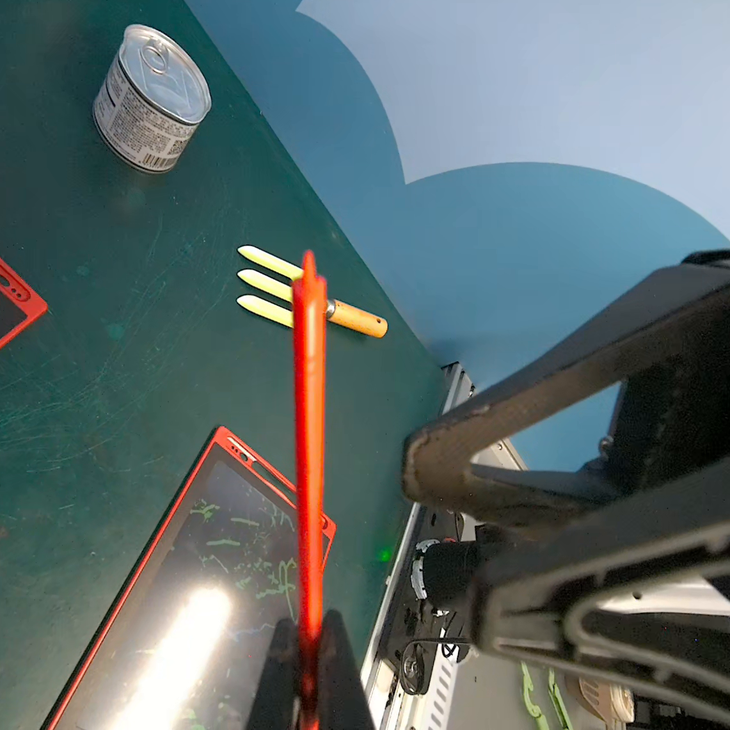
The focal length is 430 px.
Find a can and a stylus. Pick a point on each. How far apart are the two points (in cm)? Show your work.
Can: pixel (153, 102), depth ≈ 31.2 cm
Stylus: pixel (310, 491), depth ≈ 6.6 cm
Offset in the image plane ≈ 23.4 cm
Depth offset = 31.2 - 6.6 = 24.6 cm
Total distance = √(offset in the image plane² + depth offset²) = √(23.4² + 24.6²) = 34.0 cm
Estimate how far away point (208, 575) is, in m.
0.30
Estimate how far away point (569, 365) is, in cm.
9.1
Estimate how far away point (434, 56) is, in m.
0.44
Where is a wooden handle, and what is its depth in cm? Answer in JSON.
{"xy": [353, 318], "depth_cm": 47.5}
